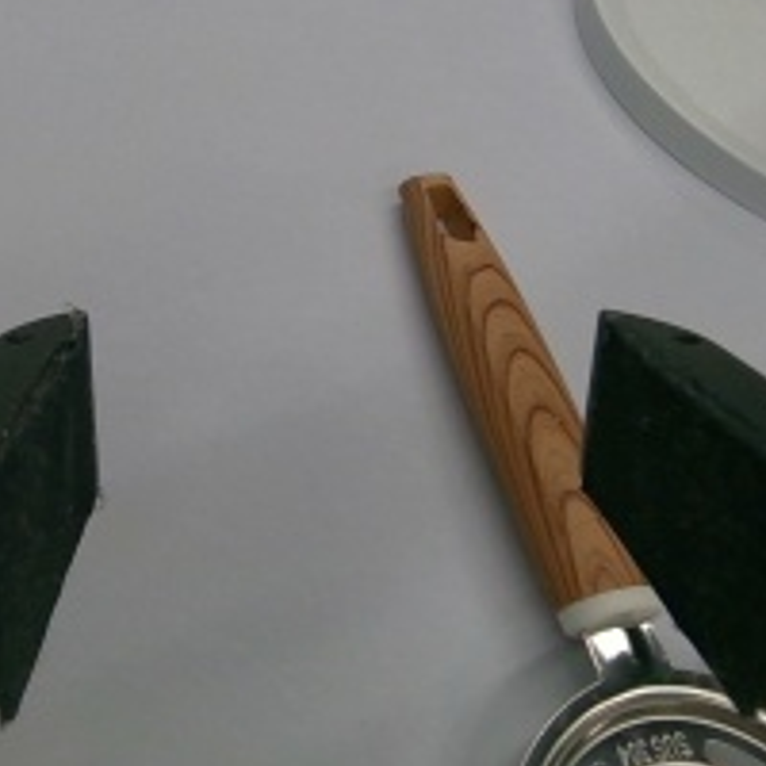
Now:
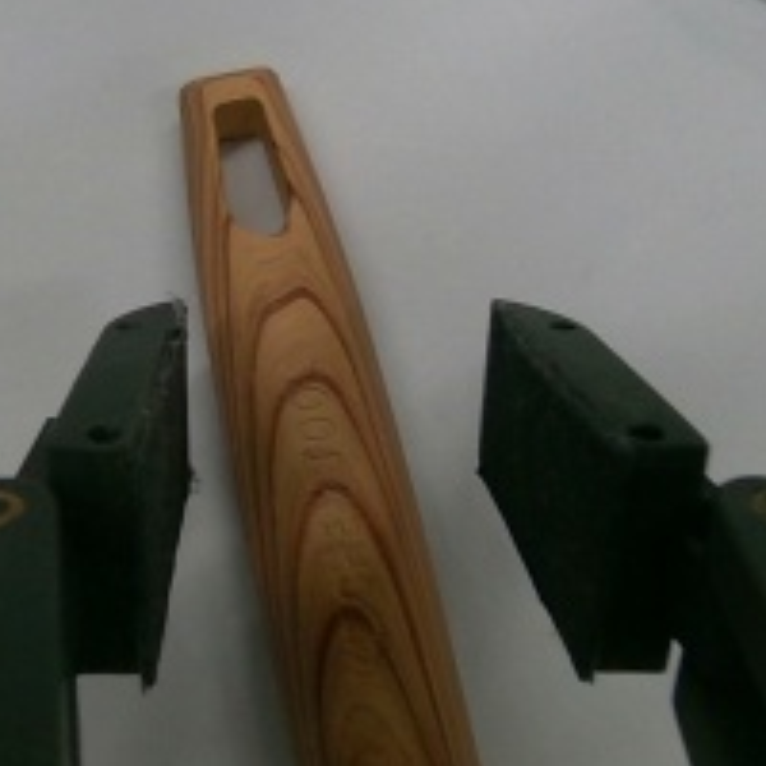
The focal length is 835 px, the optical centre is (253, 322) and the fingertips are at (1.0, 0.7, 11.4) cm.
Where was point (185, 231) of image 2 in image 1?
[413, 278]
